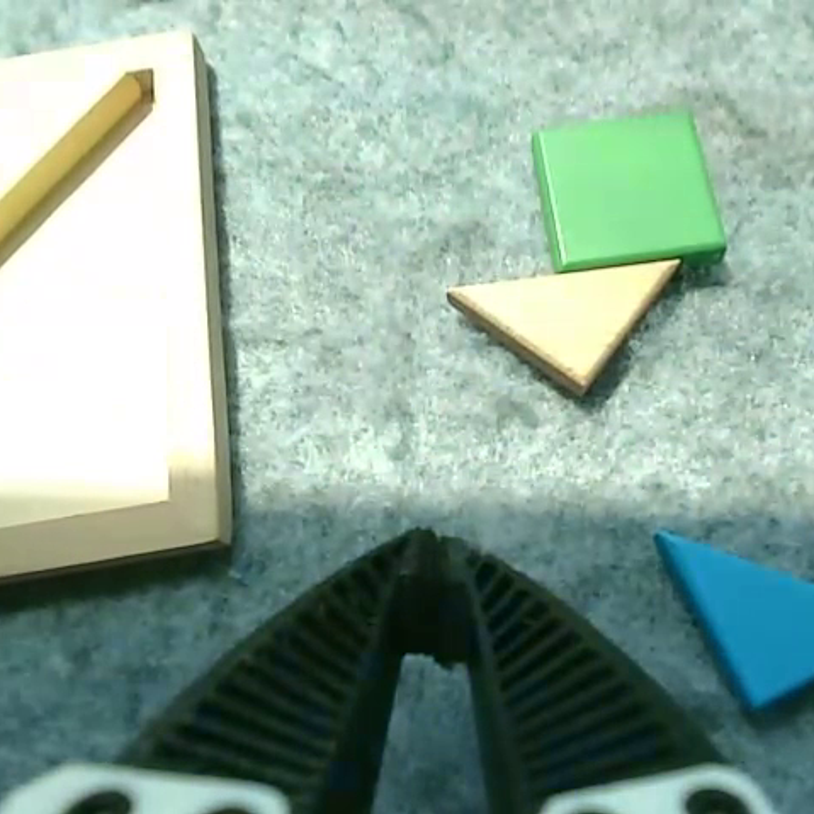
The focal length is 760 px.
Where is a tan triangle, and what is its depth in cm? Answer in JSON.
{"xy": [565, 322], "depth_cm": 15.4}
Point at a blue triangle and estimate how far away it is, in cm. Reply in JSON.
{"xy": [780, 633], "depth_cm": 13.7}
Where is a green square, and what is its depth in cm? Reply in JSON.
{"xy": [626, 182], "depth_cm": 16.3}
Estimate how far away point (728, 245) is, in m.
0.168
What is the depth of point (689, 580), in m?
0.141
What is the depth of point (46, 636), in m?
0.149
